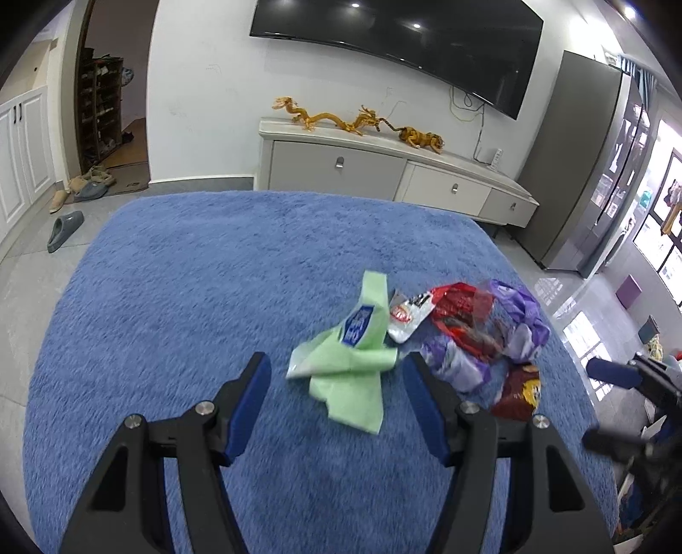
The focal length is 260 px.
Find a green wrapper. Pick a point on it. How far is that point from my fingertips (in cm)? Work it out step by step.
Where the fingertips would meet: at (336, 355), depth ≈ 13.1 cm
Green wrapper: at (347, 371), depth ≈ 15.6 cm
Ahead = object depth - fingertip depth = 15.6 - 13.1 = 2.5 cm
Right of the fingertips ≈ 0.6 cm
Down from the fingertips ≈ 1.7 cm
Distance = √(ahead² + right² + down²) = √(2.5² + 0.6² + 1.7²) = 3.1 cm
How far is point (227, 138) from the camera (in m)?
1.015
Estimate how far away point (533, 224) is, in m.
1.489
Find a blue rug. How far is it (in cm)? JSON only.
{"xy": [170, 298], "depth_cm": 18.8}
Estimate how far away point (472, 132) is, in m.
1.240
